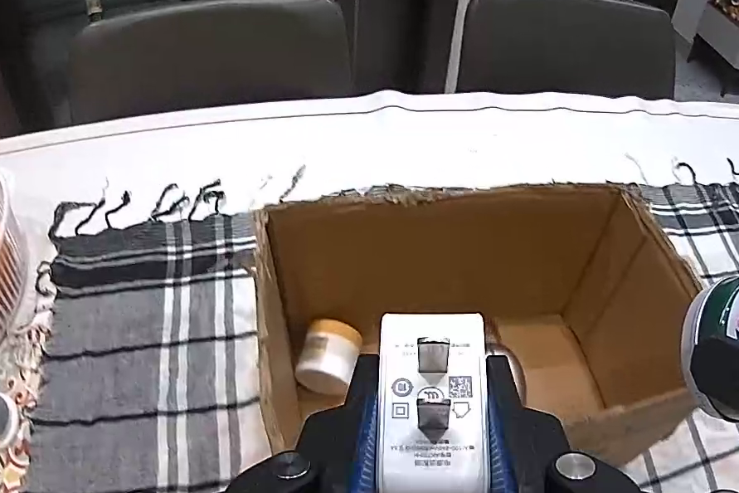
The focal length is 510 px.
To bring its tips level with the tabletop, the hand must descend 22 centimetres.
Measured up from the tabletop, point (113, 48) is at 8 centimetres.
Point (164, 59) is 6 centimetres above the tabletop.
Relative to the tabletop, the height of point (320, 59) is 5 centimetres.
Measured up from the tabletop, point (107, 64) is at 7 centimetres.
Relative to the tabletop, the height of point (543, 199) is 14 centimetres.
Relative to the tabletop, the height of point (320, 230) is 13 centimetres.
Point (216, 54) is 6 centimetres above the tabletop.
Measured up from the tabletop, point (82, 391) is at 0 centimetres.
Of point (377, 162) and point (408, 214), point (408, 214) is higher.
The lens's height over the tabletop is 34 centimetres.
